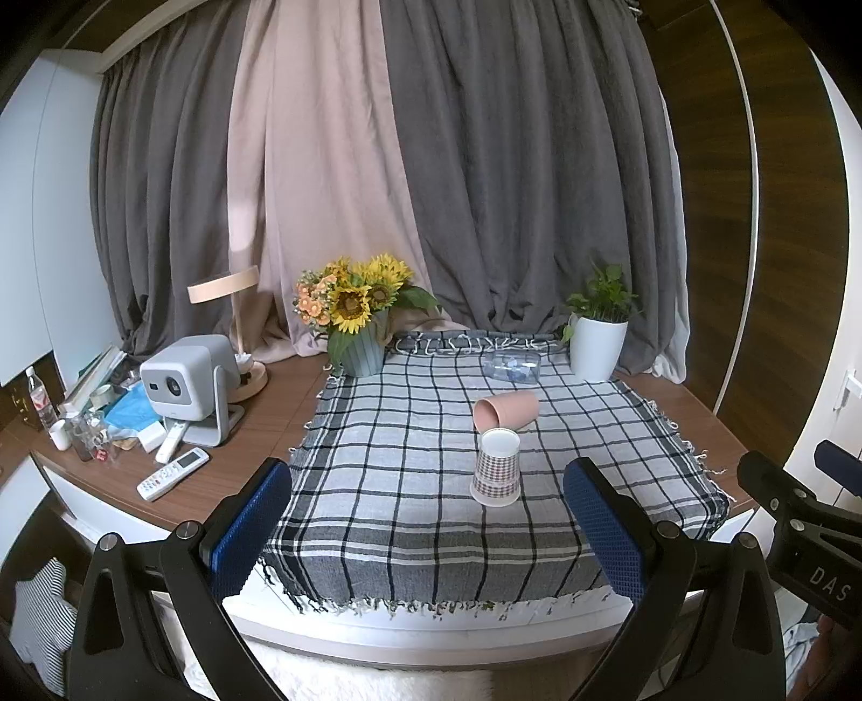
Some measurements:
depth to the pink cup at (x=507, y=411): 20.8 in
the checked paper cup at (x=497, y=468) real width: 2.3 in
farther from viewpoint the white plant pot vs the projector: the white plant pot
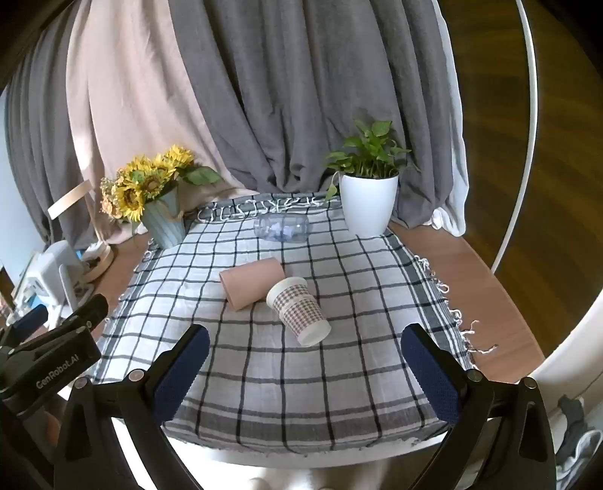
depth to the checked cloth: 11.6 in
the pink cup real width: 2.6 in
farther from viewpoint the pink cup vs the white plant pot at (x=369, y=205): the white plant pot
